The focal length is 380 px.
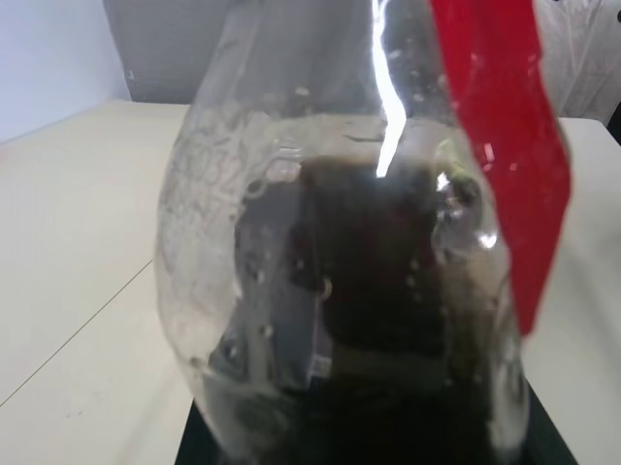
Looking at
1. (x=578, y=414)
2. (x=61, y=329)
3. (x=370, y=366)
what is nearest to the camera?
(x=370, y=366)

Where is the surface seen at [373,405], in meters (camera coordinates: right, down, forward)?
(0.010, 0.026, 0.059)

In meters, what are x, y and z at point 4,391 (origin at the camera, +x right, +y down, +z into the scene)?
(-0.191, 0.098, 0.236)

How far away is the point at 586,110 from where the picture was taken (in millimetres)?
674

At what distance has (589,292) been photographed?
26.6 cm

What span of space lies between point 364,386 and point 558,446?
1.34 inches

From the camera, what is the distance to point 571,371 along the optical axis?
219mm

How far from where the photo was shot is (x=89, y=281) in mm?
323

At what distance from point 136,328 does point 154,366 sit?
0.137 feet

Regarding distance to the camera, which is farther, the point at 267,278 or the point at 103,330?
the point at 103,330

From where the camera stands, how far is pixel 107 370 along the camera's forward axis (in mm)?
244

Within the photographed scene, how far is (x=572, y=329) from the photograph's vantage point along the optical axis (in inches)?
9.53

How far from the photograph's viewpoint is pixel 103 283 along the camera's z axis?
1.046 ft

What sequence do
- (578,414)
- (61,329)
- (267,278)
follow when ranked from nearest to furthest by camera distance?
(267,278) → (578,414) → (61,329)

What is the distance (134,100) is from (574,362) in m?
1.030

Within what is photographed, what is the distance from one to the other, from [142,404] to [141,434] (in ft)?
0.063

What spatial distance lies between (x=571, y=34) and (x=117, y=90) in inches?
36.92

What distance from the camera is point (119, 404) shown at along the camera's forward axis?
0.732 ft

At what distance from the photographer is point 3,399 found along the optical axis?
232 millimetres

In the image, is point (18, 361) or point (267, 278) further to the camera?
point (18, 361)

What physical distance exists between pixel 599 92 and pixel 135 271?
0.781 metres

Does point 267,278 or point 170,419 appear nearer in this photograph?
point 267,278

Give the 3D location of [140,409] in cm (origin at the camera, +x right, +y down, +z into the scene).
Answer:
(-9.9, 10.2, 22.0)
